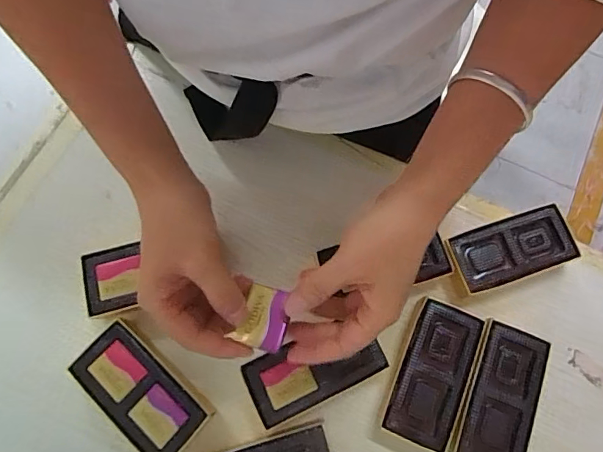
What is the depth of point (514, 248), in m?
0.410
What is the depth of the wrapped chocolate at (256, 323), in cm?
30.1
